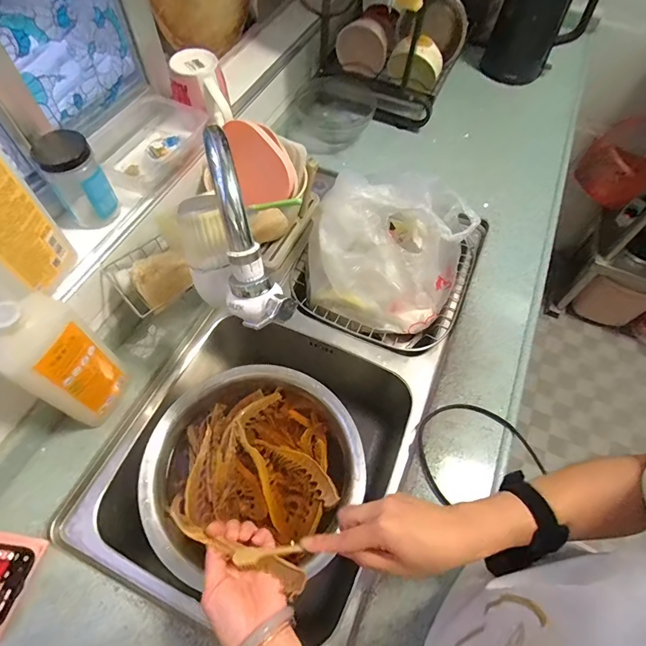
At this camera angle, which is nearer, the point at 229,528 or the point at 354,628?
the point at 229,528

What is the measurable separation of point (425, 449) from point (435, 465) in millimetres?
24

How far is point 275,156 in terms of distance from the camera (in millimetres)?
591

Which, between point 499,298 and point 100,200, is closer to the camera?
point 100,200

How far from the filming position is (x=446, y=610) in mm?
415

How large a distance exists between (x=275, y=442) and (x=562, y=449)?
1174 mm

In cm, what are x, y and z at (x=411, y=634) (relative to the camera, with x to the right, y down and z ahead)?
(10.0, 35.1, 45.5)

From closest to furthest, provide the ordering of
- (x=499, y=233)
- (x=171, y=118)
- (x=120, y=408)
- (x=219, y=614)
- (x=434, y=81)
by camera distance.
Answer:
(x=219, y=614) < (x=120, y=408) < (x=171, y=118) < (x=499, y=233) < (x=434, y=81)

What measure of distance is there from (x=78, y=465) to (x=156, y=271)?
11.02 inches

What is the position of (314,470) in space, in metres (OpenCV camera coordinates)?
(-0.012, 0.214, 0.588)

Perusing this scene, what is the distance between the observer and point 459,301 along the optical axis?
723 mm

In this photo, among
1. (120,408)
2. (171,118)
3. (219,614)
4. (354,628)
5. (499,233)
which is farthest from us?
(499,233)

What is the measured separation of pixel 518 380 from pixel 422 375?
143 millimetres

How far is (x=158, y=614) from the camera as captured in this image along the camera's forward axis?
45.2 centimetres

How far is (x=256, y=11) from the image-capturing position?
0.818m

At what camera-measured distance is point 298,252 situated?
74.3 centimetres

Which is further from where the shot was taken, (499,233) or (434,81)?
(434,81)

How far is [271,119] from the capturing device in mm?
878

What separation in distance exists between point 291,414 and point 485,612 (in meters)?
0.371

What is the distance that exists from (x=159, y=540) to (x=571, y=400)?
144.8 centimetres

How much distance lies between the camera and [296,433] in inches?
25.65

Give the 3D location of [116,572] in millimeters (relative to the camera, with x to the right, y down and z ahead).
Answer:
(-251, 303, 491)

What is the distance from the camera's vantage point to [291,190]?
62.8 centimetres
